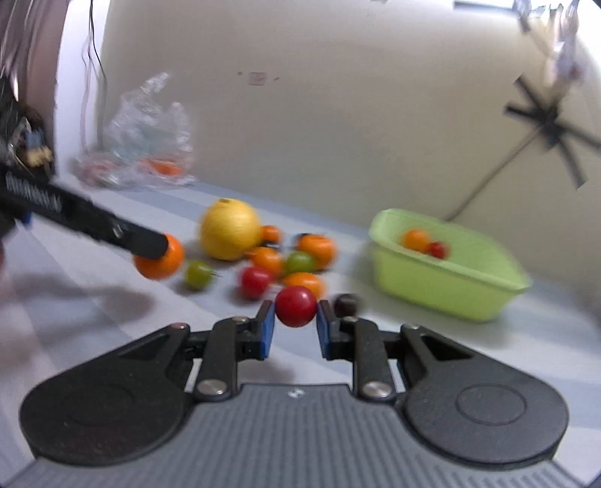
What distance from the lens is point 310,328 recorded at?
19.7 cm

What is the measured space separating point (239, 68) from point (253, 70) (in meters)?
0.031

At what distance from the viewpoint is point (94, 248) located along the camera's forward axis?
9.61 inches

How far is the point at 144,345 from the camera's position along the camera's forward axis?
0.072m

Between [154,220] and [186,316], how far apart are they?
19.3 centimetres

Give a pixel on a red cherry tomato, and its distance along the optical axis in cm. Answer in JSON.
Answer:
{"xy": [296, 306], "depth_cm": 13.1}

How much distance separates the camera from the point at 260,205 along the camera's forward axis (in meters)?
0.470

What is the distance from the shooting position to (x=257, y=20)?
39.1 centimetres

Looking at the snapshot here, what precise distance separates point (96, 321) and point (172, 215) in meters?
0.218

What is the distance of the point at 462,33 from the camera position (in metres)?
0.276

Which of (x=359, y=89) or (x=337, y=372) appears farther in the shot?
(x=359, y=89)

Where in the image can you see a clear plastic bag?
(145, 139)

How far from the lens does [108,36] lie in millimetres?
528

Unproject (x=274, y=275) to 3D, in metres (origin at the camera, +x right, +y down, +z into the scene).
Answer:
(-0.016, 0.032, 0.245)

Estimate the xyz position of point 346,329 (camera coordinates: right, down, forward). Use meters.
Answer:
(0.021, 0.034, 0.102)

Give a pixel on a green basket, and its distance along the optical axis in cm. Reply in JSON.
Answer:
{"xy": [451, 289], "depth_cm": 21.3}

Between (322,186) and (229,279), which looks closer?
(229,279)

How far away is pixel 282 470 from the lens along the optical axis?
0.033 meters

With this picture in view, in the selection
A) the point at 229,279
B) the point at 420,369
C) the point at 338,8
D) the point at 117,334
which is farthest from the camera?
the point at 338,8
